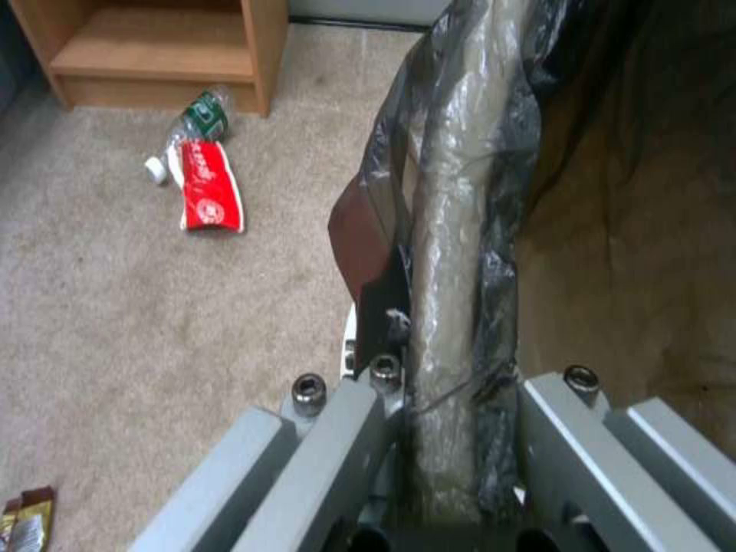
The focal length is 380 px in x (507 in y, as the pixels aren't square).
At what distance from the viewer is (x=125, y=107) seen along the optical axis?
704 millimetres

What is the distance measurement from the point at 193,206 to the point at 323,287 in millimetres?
210

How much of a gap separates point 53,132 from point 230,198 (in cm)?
38.3

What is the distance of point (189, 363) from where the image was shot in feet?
1.492

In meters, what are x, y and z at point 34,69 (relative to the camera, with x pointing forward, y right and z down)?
(0.723, -0.653, -0.312)

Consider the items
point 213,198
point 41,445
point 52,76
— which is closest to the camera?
point 41,445

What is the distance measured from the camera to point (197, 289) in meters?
0.509

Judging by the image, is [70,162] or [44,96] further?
[44,96]

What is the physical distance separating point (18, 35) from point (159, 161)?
0.382 m

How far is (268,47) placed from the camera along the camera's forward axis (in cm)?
71.8

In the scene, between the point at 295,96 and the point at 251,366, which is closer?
the point at 251,366

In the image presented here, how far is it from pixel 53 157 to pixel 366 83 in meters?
0.580

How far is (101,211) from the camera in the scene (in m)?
0.573

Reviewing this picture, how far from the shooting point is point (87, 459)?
395 mm

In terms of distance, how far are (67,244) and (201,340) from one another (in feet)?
0.838

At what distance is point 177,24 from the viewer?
0.745 m

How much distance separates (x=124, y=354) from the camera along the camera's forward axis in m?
0.456

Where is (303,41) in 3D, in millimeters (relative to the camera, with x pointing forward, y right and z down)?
(860, -147, -417)

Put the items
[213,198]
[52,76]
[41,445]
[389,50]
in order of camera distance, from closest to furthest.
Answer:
[41,445]
[213,198]
[52,76]
[389,50]

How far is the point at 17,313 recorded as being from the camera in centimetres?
48.0

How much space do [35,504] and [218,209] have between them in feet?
1.060

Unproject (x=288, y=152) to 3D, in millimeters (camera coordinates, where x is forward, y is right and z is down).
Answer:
(660, -138, -169)

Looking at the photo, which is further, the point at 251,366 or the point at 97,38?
the point at 97,38
